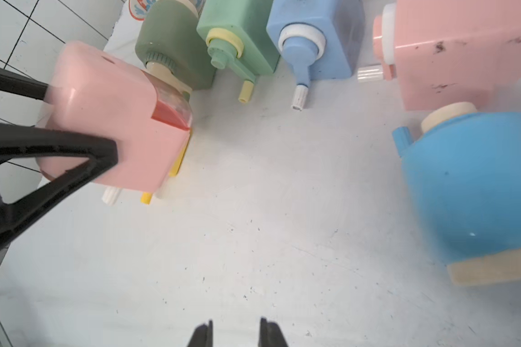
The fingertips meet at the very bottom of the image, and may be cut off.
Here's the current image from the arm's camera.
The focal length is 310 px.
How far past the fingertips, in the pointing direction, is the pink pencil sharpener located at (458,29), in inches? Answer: 4 inches
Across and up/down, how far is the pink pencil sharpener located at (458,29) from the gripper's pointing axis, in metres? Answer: 0.12 metres right; 0.08 metres up
